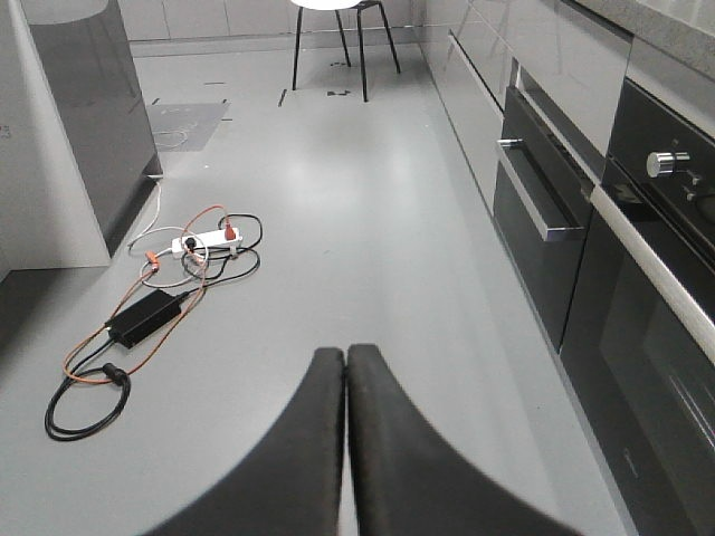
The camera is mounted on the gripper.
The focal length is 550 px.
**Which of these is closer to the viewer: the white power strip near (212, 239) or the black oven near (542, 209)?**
The black oven.

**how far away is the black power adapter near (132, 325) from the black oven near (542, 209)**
103.2 cm.

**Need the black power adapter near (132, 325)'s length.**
18.6 cm.

